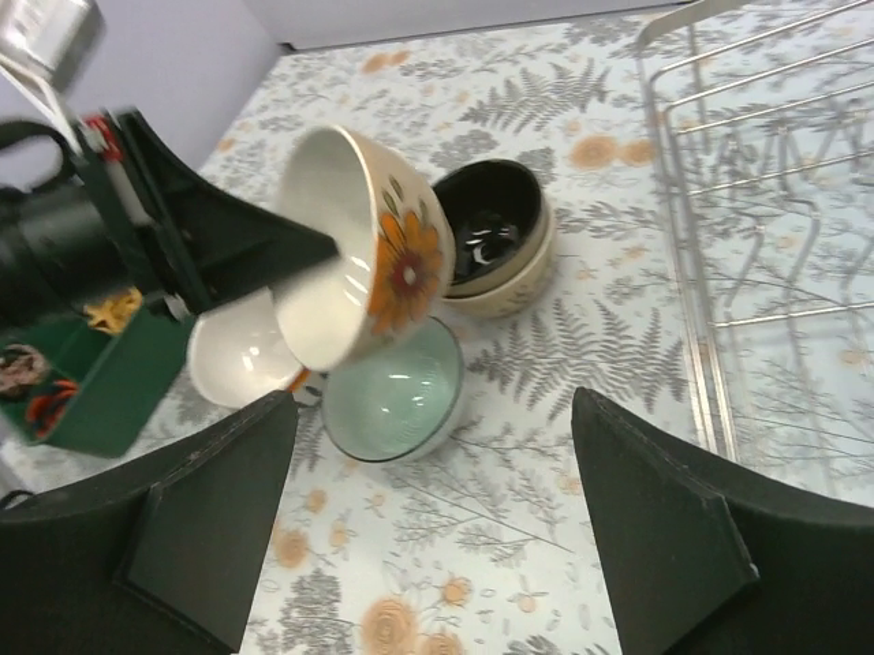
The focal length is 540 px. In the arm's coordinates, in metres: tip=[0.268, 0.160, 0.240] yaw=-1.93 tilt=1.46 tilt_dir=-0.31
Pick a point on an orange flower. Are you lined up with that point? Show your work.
Orange flower: pixel (407, 251)
Going straight down, the gripper lands at: (599, 550)
Gap right in the picture: about -0.025 m
Gap up in the picture: about 0.087 m
Picture right, in the arm's axes = (cos(yaw), sin(yaw)) = (cos(-1.93), sin(-1.93)) = (-0.352, -0.936)
Picture up, in the arm's axes = (-sin(yaw), cos(yaw)) = (0.936, -0.352)
Move = gap right * picture right + gap up * picture up = -0.025 * (-0.352, -0.936) + 0.087 * (0.936, -0.352) = (0.090, -0.007) m
Goal = tip + move = (0.268, 0.160) + (0.090, -0.007) = (0.358, 0.153) m
Length of the move = sqrt(0.090^2 + (-0.007)^2) = 0.090 m
Lined up (within 0.02 m)? 0.090 >= 0.02, so no
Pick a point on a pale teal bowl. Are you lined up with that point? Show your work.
Pale teal bowl: pixel (392, 403)
Going straight down, the gripper lands at: (599, 550)
Gap right in the picture: about -0.133 m
Gap up in the picture: about 0.113 m
Picture right, in the arm's axes = (cos(yaw), sin(yaw)) = (cos(-1.93), sin(-1.93)) = (-0.352, -0.936)
Picture up, in the arm's axes = (-sin(yaw), cos(yaw)) = (0.936, -0.352)
Move = gap right * picture right + gap up * picture up = -0.133 * (-0.352, -0.936) + 0.113 * (0.936, -0.352) = (0.153, 0.085) m
Goal = tip + move = (0.268, 0.160) + (0.153, 0.085) = (0.421, 0.245) m
Length of the move = sqrt(0.153^2 + 0.085^2) = 0.175 m
Lined up (within 0.02 m)? 0.175 >= 0.02, so no
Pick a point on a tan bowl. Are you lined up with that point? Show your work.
Tan bowl: pixel (516, 292)
Going straight down, the gripper lands at: (599, 550)
Gap right in the picture: about -0.020 m
Gap up in the picture: about 0.161 m
Picture right, in the arm's axes = (cos(yaw), sin(yaw)) = (cos(-1.93), sin(-1.93)) = (-0.352, -0.936)
Picture up, in the arm's axes = (-sin(yaw), cos(yaw)) = (0.936, -0.352)
Move = gap right * picture right + gap up * picture up = -0.020 * (-0.352, -0.936) + 0.161 * (0.936, -0.352) = (0.158, -0.038) m
Goal = tip + move = (0.268, 0.160) + (0.158, -0.038) = (0.426, 0.122) m
Length of the move = sqrt(0.158^2 + (-0.038)^2) = 0.163 m
Lined up (within 0.02 m)? 0.163 >= 0.02, so no
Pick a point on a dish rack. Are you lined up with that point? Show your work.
Dish rack: pixel (759, 88)
Going straight down, the gripper lands at: (599, 550)
Gap right in the picture: about 0.183 m
Gap up in the picture: about 0.329 m
Picture right, in the arm's axes = (cos(yaw), sin(yaw)) = (cos(-1.93), sin(-1.93)) = (-0.352, -0.936)
Picture up, in the arm's axes = (-sin(yaw), cos(yaw)) = (0.936, -0.352)
Move = gap right * picture right + gap up * picture up = 0.183 * (-0.352, -0.936) + 0.329 * (0.936, -0.352) = (0.244, -0.287) m
Goal = tip + move = (0.268, 0.160) + (0.244, -0.287) = (0.512, -0.127) m
Length of the move = sqrt(0.244^2 + (-0.287)^2) = 0.377 m
Lined up (within 0.02 m)? 0.377 >= 0.02, so no
